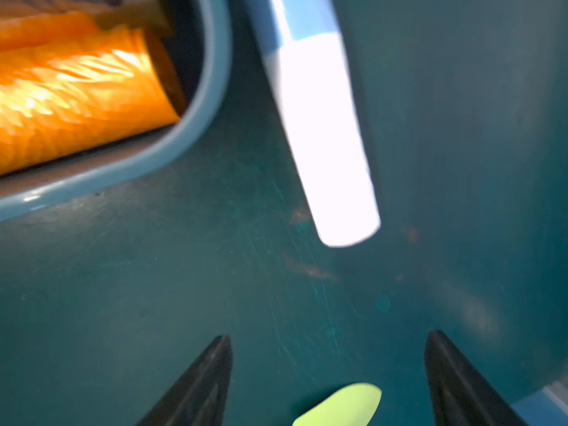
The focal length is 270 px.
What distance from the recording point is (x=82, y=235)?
188 millimetres

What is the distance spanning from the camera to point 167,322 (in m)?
0.22

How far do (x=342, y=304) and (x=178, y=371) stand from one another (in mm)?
146

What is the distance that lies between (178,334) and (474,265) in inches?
11.28

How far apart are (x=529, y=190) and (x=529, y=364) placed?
25.4cm

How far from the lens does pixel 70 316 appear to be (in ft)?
0.67

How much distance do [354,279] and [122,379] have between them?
0.20 metres

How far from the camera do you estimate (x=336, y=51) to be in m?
0.14

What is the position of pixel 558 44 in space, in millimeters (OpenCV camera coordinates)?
(242, -138, 204)

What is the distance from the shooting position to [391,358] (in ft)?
0.92

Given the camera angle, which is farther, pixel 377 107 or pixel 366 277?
pixel 366 277

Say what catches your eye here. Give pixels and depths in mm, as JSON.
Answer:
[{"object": "roll", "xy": [316, 119], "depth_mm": 153}]

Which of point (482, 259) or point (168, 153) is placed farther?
point (482, 259)

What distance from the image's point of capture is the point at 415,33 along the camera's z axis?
0.600 feet

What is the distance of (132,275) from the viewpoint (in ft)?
0.66

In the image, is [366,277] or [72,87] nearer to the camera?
[72,87]

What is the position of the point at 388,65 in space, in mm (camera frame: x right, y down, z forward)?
(77, -101, 187)

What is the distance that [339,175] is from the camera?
167mm
